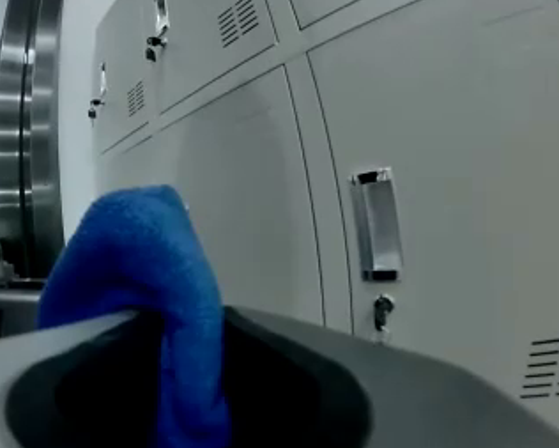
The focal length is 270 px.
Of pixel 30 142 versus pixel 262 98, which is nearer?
pixel 262 98

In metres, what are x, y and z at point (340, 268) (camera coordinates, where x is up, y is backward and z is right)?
(-0.047, -0.298, 0.065)

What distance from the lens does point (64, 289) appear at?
0.273 ft

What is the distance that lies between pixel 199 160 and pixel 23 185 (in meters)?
0.648

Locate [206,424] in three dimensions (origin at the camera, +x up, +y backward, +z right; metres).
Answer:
(-0.079, -0.093, -0.023)

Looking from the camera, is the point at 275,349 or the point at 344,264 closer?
the point at 275,349

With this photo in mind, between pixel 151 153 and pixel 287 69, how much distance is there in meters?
0.304

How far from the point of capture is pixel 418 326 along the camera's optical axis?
263 millimetres

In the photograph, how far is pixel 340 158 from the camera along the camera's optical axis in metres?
0.281

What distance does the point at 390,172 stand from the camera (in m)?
0.259

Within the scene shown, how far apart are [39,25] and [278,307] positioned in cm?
97.0

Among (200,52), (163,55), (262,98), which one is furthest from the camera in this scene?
(163,55)

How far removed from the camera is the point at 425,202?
248 millimetres

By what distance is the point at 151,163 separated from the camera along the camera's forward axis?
453 mm

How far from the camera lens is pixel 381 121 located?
0.255 metres

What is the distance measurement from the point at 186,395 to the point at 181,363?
1.3 centimetres

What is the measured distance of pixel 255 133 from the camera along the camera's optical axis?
32.9 centimetres

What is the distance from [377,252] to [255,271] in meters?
0.153

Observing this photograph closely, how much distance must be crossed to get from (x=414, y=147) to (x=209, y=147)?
0.263m

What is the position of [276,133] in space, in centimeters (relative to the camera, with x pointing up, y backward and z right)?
(10.7, -31.4, 0.0)

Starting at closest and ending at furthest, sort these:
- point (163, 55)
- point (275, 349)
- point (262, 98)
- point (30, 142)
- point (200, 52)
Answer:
point (275, 349), point (262, 98), point (200, 52), point (163, 55), point (30, 142)

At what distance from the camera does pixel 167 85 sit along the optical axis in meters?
0.406

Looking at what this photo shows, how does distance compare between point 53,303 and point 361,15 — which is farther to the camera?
point 361,15
